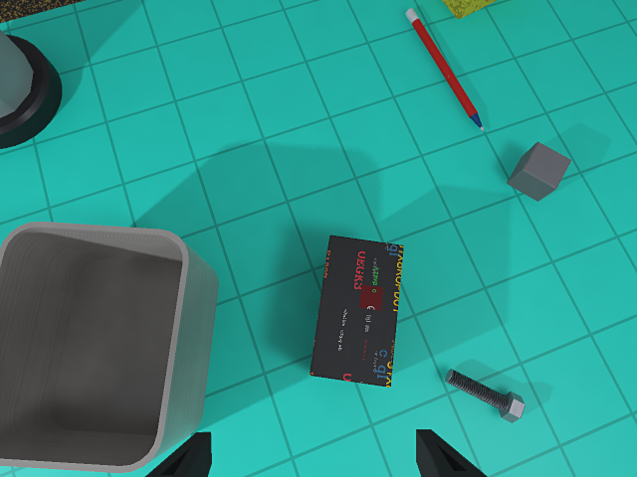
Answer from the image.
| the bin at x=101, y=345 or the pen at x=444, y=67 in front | bin |
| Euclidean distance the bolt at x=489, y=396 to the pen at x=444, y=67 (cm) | 24.9 |
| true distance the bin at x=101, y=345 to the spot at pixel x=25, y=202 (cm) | 12.4 |
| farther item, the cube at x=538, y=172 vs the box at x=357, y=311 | cube |
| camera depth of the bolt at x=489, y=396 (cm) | 27.4 |
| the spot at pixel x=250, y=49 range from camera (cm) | 35.3 |
